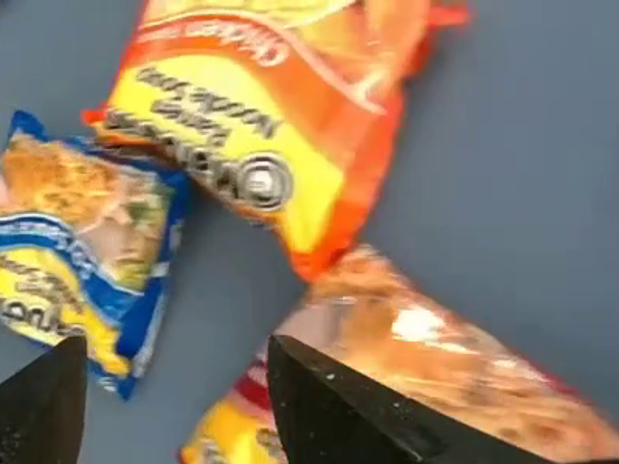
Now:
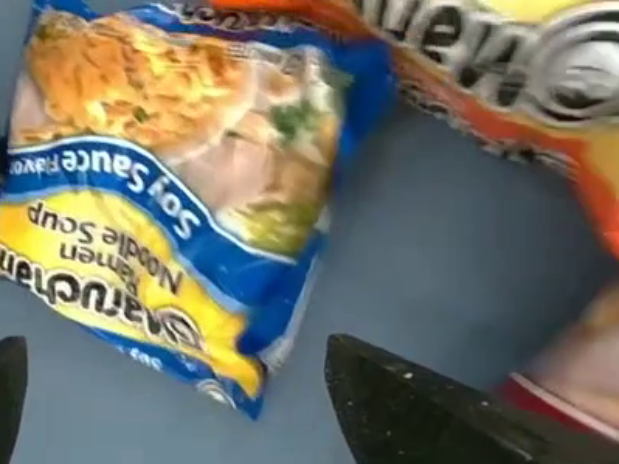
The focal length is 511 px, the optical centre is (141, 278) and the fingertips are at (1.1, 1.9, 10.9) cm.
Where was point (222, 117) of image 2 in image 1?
[104, 207]
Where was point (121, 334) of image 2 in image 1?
[53, 344]
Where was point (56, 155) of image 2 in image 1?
[16, 224]
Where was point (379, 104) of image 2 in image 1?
[184, 206]
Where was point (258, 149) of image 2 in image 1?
[121, 228]
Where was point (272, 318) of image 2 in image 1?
[133, 330]
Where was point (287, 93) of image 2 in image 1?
[138, 197]
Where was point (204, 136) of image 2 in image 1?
[94, 218]
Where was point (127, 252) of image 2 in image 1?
[57, 288]
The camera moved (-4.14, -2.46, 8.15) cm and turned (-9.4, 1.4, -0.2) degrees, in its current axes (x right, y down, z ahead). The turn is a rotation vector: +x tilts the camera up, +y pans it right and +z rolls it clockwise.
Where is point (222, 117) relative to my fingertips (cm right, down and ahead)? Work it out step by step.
Same point in image 1: (104, 207)
Lens distortion: small
Corrected for the turn = (104, 207) rotated by (9.4, -1.4, 0.2) degrees = (90, 118)
Parallax in x = 90 - 222 = -132 px
Pixels from centre = 90 - 141 = -51 px
Depth = (focal length * move right - pixels from centre * move ahead) / parallax = (511 * (-4.14) - (-51) * 8.15) / (-132) = (-2115.54 - (-415.65)) / (-132) = -1699.89 / (-132) = 12.9 cm
Right of the camera = (x - centre x) * depth / focal length = (222 - 141) * 12.9 / 511 = 2.0 cm
Down from the camera = (y - centre y) * depth / focal length = (117 - 278) * 12.9 / 511 = -4.1 cm
From the fingertips = (right, down, depth) - fingertips = (2.0, -4.1, 12.9) - (1.1, 1.9, 10.9) = (0.9, -6.0, 2.0) cm
Is that point where the fingertips would close? no
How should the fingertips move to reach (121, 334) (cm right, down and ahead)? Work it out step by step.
Same point in image 1: (53, 344)
Lens distortion: small
Corrected for the turn = (53, 344) rotated by (9.4, -1.4, 0.2) degrees = (41, 260)
Parallax in x = 41 - 121 = -80 px
Pixels from centre = 41 - 141 = -100 px
Depth = (focal length * move right - pixels from centre * move ahead) / parallax = (511 * (-4.14) - (-100) * 8.15) / (-80) = (-2115.54 - (-815)) / (-80) = -1300.54 / (-80) = 16.3 cm
Right of the camera = (x - centre x) * depth / focal length = (121 - 141) * 16.3 / 511 = -0.6 cm
Down from the camera = (y - centre y) * depth / focal length = (334 - 278) * 16.3 / 511 = 1.8 cm
From the fingertips = (right, down, depth) - fingertips = (-0.6, 1.8, 16.3) - (1.1, 1.9, 10.9) = (-1.7, -0.1, 5.4) cm
Is that point where the fingertips would close? no
